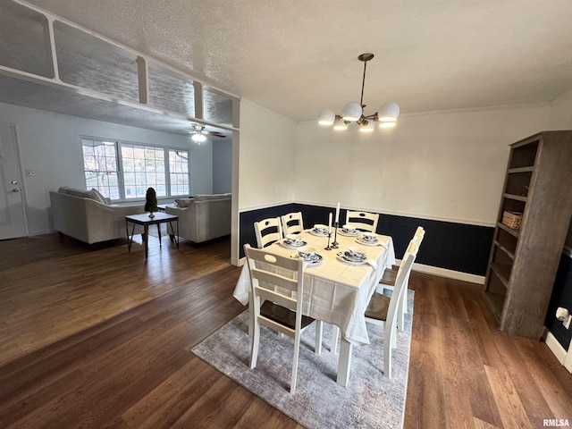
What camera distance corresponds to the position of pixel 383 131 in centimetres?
377

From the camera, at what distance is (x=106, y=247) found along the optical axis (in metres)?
4.15

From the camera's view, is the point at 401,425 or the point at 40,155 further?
the point at 40,155

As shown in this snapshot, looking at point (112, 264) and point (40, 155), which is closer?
point (112, 264)

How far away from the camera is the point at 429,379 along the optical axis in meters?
1.74

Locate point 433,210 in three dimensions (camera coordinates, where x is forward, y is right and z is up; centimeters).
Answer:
(357, 224, 6)

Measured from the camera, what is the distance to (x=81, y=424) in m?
1.34

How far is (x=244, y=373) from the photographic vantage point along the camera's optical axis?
1.72m

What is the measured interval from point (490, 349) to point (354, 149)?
3.11 m

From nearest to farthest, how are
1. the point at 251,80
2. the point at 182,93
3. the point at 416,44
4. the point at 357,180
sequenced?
the point at 416,44 < the point at 251,80 < the point at 182,93 < the point at 357,180

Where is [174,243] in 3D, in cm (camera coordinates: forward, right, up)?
(455, -216, -56)

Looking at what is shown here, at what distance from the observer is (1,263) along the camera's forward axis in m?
3.31

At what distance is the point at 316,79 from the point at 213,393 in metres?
2.90

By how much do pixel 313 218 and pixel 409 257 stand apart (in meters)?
3.08

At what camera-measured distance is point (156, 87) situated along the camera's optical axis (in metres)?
3.15

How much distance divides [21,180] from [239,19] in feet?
18.2

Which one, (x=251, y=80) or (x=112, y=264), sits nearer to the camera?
(x=251, y=80)

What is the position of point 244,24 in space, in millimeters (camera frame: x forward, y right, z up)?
(1608, -285, 1302)

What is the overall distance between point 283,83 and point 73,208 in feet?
13.2

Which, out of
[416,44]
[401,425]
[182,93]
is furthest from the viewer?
[182,93]

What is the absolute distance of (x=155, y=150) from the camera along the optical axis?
6.66 m

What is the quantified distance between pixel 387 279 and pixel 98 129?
6.67 metres

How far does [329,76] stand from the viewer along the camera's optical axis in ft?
7.83
